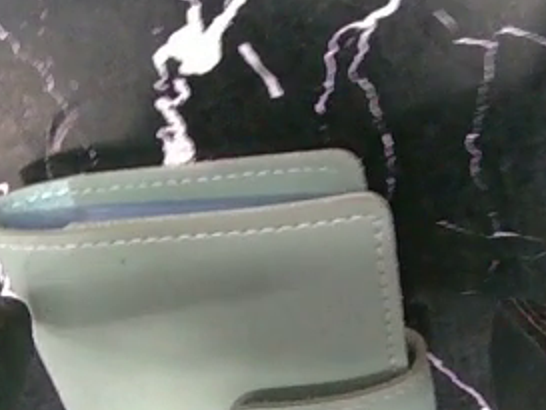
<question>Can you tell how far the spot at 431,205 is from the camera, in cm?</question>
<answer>Approximately 15.0 cm.</answer>
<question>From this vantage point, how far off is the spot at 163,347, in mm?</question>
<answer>Approximately 151 mm.</answer>
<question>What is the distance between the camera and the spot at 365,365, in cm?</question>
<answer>Approximately 14.8 cm.</answer>
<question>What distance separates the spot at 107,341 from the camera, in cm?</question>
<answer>Approximately 15.2 cm.</answer>
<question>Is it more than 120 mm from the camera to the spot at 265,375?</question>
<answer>Yes.</answer>
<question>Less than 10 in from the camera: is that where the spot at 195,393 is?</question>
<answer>Yes.</answer>
